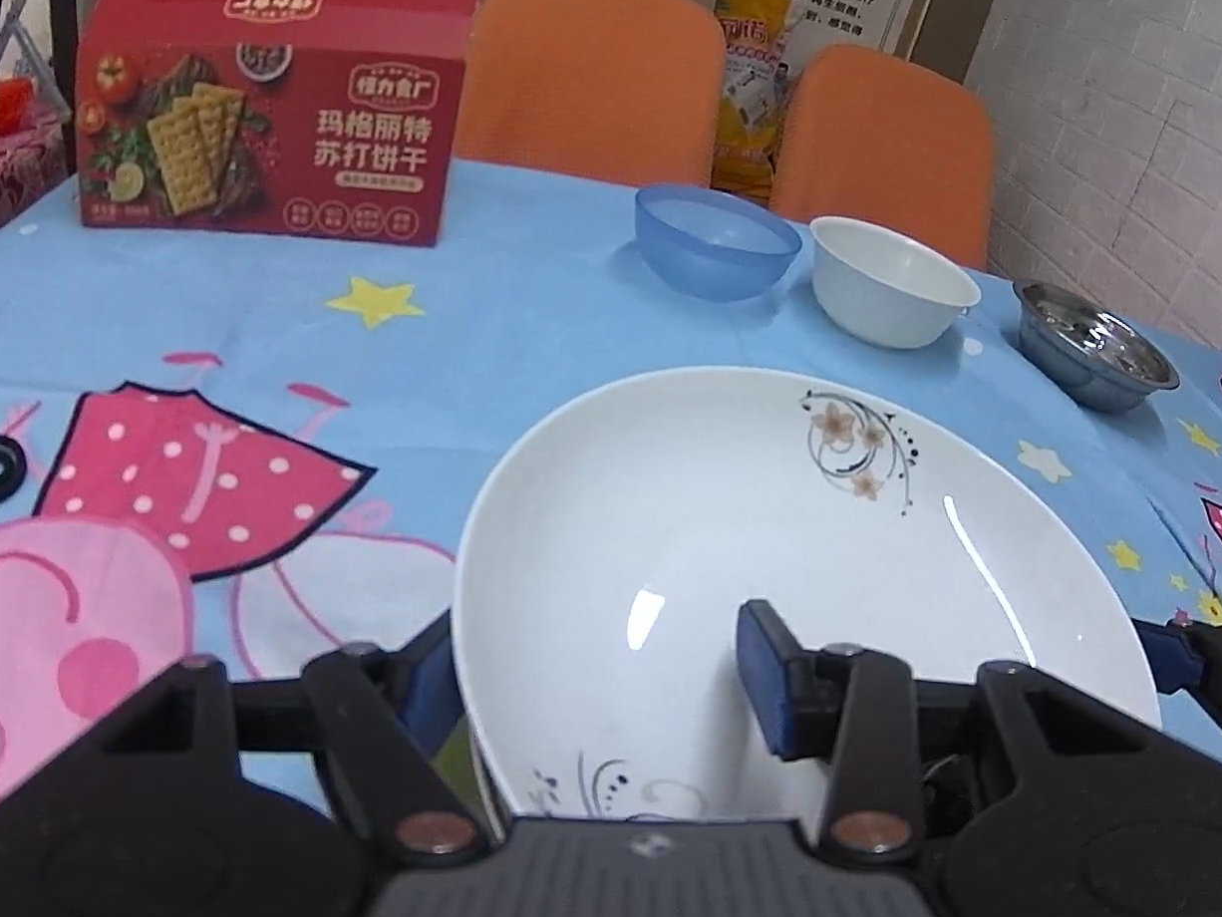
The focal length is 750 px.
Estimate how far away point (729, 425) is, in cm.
19.6
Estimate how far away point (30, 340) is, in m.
0.235
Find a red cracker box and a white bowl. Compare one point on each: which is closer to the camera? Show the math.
Red cracker box: at (254, 94), depth: about 30.9 cm
White bowl: at (913, 301), depth: about 38.8 cm
Comparison: 30.9 < 38.8
Closer: red cracker box
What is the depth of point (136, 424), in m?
0.215
